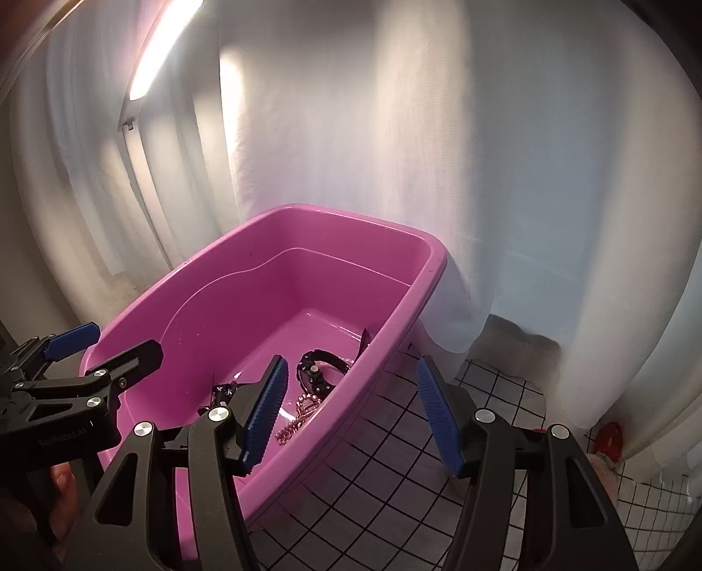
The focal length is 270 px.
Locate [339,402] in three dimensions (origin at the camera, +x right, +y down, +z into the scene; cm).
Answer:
(-0.7, 5.8, 14.4)

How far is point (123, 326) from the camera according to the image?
0.208m

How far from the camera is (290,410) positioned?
325 mm

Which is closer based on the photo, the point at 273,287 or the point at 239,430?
the point at 239,430

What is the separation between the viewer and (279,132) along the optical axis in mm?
280

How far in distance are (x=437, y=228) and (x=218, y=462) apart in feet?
0.821

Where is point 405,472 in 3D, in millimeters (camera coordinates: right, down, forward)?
(61, 199, 260)

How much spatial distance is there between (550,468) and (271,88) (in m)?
0.378

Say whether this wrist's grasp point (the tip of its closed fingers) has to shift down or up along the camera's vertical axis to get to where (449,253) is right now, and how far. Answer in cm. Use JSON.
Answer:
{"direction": "up", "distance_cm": 8.1}

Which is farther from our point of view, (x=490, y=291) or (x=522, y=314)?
(x=522, y=314)

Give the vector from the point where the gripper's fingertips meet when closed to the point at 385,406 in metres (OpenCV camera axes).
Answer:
(0.041, 0.101, 0.198)

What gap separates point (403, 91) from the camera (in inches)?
6.95

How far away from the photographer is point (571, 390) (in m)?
0.212

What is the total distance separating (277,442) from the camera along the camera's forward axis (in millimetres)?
291

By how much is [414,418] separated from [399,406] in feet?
0.086

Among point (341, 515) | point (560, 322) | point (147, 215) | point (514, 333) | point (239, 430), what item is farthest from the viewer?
point (147, 215)

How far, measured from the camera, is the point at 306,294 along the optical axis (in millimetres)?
427

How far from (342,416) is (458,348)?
0.681ft

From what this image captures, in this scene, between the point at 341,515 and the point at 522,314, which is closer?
the point at 341,515

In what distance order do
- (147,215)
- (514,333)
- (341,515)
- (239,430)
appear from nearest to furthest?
(239,430), (341,515), (514,333), (147,215)

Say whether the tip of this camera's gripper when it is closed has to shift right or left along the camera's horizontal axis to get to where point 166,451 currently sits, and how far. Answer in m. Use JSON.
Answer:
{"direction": "left", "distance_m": 0.058}

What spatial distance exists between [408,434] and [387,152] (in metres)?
0.324

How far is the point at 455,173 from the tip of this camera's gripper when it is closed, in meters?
0.161

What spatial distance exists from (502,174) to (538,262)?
13.3cm

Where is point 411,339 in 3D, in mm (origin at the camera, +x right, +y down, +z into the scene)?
(87, 58, 384)

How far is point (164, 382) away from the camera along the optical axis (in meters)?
0.264

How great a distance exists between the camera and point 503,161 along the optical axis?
0.157 meters
